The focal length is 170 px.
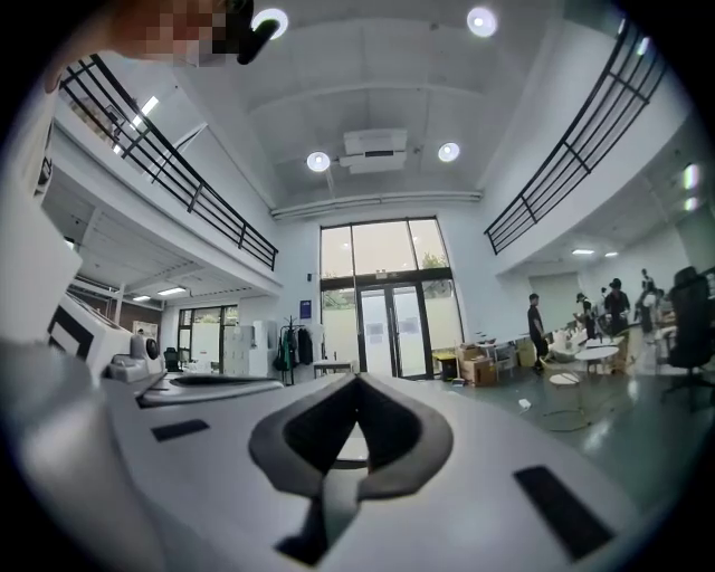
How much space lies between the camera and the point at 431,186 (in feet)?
14.773

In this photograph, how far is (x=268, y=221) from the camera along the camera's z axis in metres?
4.399

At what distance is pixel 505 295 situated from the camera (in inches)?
147.91

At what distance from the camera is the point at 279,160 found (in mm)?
3775

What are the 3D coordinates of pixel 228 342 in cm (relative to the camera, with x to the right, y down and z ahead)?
(-340.3, 139.3, 360.0)

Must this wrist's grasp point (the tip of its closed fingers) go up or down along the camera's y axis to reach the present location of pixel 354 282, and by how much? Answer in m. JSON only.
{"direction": "up", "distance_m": 0.231}

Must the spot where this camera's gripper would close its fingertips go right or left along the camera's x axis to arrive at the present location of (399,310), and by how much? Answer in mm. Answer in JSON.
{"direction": "right", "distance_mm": 1055}

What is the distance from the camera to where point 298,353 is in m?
3.582

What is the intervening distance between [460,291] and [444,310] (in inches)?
26.49

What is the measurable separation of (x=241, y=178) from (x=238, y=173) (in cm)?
14.8

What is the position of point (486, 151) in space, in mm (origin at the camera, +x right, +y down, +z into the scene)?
(3537, -3842, 3235)

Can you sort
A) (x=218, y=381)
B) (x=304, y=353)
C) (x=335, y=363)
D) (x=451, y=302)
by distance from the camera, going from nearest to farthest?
(x=218, y=381), (x=335, y=363), (x=304, y=353), (x=451, y=302)

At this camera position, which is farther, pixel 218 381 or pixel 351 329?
pixel 351 329

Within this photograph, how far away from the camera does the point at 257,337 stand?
3698 millimetres

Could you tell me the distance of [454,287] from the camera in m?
4.292

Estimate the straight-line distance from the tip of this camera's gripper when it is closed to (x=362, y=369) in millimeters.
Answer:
4337

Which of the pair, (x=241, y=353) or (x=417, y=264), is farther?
(x=417, y=264)

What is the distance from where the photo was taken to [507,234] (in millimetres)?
3452

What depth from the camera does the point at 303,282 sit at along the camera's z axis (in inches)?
172.60

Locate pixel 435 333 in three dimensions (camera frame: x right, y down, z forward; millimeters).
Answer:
(1959, 1169, 4092)

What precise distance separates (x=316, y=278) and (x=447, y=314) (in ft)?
11.916

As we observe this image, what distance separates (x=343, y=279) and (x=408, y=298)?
6.024ft

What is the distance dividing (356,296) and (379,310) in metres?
0.694

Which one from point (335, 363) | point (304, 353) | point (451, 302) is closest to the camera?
point (335, 363)

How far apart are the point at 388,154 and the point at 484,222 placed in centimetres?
357.1

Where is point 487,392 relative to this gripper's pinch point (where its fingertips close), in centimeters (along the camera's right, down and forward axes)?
(227.0, 179.2, 216.3)

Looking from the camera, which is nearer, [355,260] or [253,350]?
[253,350]
